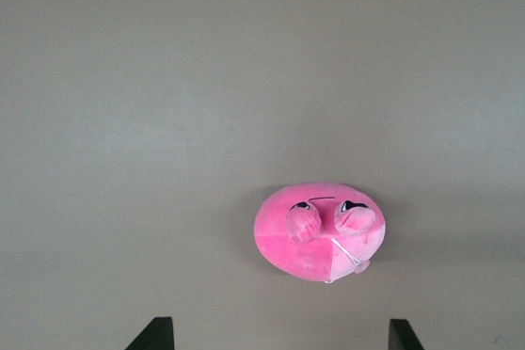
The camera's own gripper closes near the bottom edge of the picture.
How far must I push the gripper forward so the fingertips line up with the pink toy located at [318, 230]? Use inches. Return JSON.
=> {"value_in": 11.1}
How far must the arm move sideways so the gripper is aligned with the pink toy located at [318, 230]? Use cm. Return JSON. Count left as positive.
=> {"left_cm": -2.7}
